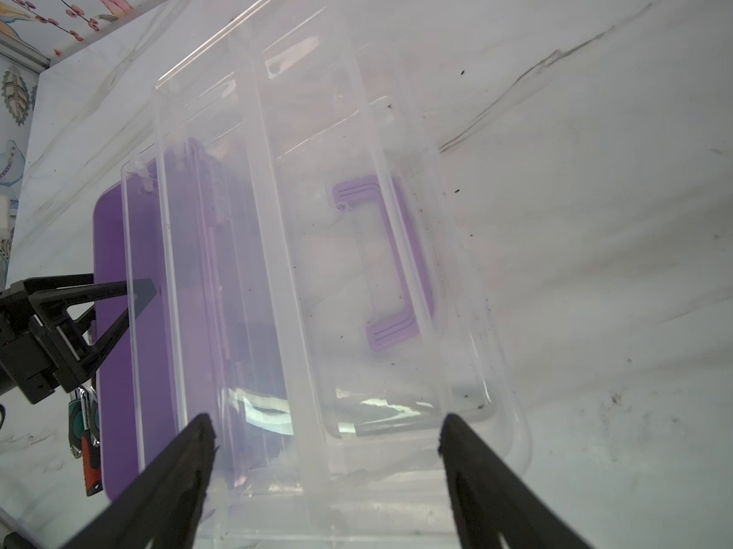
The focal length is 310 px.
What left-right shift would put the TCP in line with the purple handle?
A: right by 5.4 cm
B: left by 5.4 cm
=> A
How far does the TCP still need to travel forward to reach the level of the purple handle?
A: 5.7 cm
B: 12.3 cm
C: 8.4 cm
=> B
